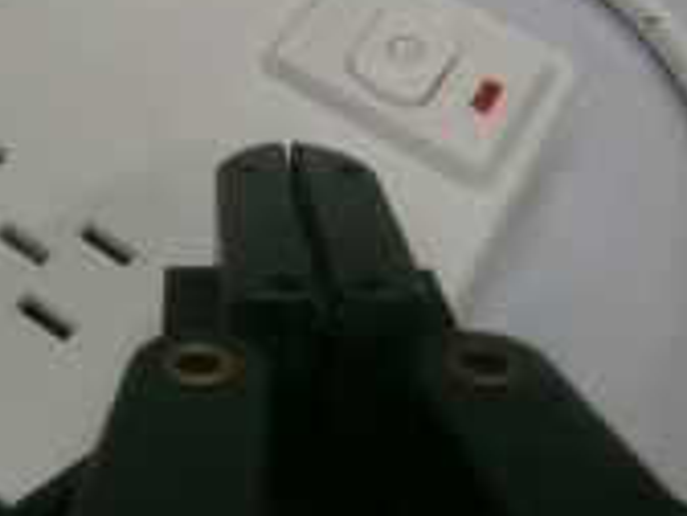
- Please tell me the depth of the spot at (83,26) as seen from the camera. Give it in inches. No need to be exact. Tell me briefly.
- Estimated at 5 inches.
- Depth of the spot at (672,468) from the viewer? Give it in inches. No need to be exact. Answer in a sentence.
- I'd estimate 6 inches.
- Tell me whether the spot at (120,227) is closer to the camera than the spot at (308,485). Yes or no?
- No.
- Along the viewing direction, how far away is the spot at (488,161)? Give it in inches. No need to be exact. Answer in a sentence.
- I'd say 5 inches.
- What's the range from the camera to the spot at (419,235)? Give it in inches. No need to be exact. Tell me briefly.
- Estimated at 5 inches.
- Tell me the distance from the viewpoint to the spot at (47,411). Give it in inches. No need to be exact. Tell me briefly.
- Estimated at 4 inches.
